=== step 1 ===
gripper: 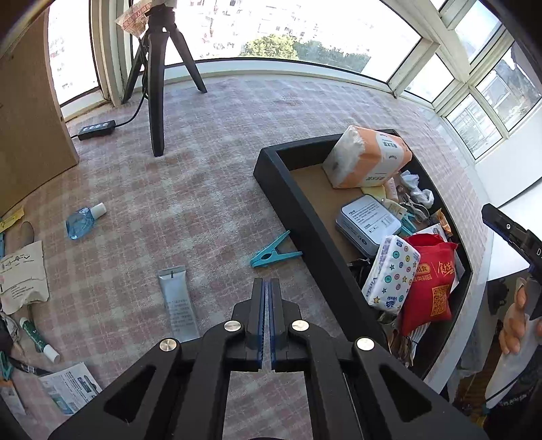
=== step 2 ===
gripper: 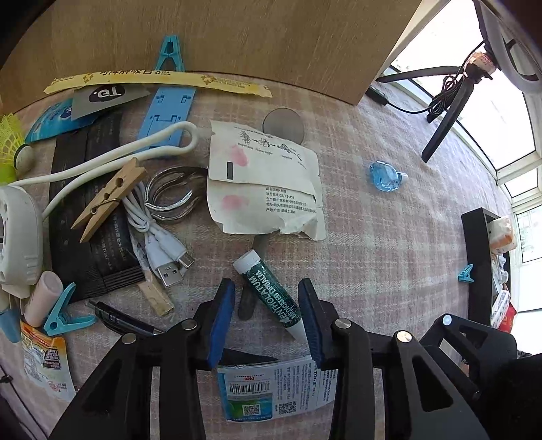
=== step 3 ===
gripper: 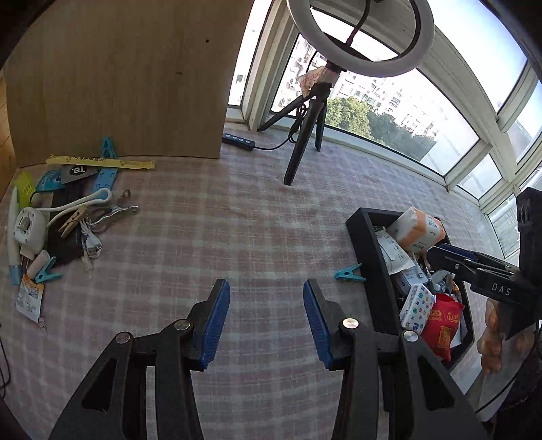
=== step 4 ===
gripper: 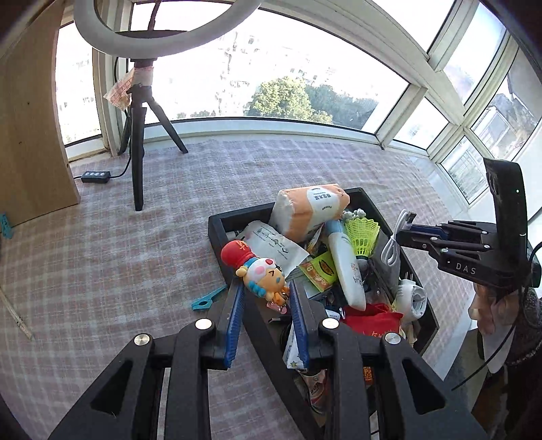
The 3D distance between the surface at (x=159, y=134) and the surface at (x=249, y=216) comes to 287 millimeters.
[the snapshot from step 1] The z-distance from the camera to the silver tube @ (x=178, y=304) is 174 millimeters.
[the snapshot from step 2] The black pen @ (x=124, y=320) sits 95 millimeters from the camera.
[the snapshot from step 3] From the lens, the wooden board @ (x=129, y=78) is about 201 millimeters away.
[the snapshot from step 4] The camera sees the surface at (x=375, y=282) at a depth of 258 millimeters.
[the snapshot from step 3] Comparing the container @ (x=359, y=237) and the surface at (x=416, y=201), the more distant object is the surface at (x=416, y=201).
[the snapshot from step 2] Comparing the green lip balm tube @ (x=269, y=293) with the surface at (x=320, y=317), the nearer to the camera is the surface at (x=320, y=317).
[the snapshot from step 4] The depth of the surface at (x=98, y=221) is 253 millimeters.
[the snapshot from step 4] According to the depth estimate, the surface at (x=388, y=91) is 518 millimeters from the camera.
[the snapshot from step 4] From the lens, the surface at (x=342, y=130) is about 616 millimeters away.
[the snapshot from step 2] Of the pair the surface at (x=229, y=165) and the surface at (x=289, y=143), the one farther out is the surface at (x=289, y=143).
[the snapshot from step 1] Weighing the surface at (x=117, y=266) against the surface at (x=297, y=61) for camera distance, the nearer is the surface at (x=117, y=266).
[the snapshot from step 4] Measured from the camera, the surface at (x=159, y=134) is 370 millimeters away.
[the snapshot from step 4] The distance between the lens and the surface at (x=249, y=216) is 295 millimeters.
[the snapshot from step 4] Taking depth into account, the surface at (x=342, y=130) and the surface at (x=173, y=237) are 616 millimeters apart.
